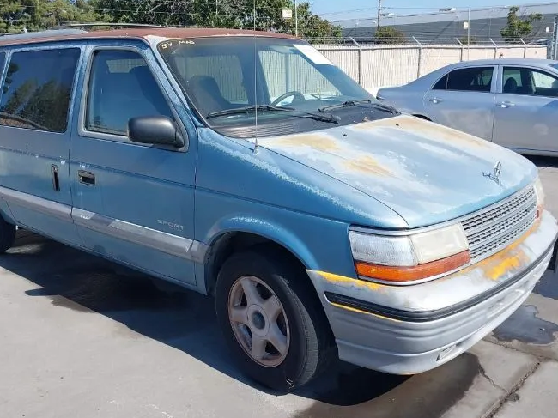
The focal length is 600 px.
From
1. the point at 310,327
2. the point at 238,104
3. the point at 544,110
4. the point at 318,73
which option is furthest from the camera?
the point at 544,110

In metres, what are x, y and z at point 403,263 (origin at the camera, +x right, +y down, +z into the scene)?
(0.56, 0.24, 2.74)

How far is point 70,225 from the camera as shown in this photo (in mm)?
4416

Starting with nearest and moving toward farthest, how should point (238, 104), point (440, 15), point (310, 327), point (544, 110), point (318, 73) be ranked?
point (310, 327) → point (238, 104) → point (318, 73) → point (544, 110) → point (440, 15)

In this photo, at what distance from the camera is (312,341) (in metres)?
3.07

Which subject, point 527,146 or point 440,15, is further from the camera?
point 440,15

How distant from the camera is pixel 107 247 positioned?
4197mm

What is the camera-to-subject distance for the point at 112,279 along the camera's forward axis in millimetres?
5172

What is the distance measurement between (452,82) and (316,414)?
739 cm

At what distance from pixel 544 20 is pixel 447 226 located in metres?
47.2

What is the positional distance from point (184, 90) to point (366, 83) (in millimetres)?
15880

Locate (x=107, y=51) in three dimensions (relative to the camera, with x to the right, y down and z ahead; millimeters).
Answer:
(-1182, -1084, 4095)

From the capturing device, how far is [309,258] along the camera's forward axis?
2939 mm

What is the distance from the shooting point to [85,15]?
33.9 m

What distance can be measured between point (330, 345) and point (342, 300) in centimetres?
42

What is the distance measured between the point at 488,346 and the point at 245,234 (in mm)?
1759

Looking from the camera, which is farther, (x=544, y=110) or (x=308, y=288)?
(x=544, y=110)

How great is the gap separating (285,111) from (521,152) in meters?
6.32

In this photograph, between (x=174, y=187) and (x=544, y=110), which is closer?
(x=174, y=187)

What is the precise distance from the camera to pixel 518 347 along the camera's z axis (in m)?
3.90

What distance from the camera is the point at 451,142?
3791 mm

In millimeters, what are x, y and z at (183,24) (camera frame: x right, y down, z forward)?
(-2976, -5742, 18542)

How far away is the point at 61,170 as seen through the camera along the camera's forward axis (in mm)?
4364
